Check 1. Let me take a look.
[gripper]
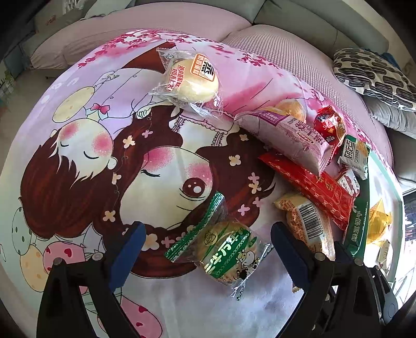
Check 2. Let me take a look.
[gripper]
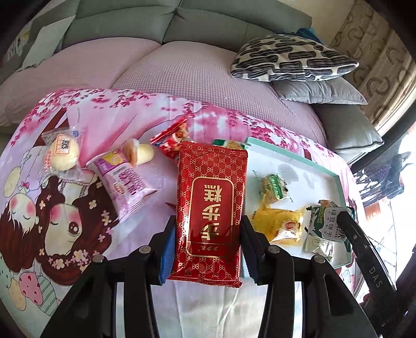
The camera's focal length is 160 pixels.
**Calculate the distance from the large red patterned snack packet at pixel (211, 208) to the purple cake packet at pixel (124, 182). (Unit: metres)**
0.125

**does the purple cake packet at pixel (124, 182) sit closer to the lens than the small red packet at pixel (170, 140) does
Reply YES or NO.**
YES.

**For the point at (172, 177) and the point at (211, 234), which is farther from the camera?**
point at (172, 177)

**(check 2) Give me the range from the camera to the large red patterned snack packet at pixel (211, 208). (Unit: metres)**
0.115

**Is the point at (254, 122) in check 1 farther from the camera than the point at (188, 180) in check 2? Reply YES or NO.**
YES.

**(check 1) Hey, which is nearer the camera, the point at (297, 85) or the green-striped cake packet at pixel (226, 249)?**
green-striped cake packet at pixel (226, 249)

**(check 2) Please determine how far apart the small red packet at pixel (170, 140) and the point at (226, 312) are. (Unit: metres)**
0.252

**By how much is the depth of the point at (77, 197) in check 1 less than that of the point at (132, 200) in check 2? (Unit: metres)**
0.060

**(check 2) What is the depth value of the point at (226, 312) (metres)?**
0.160

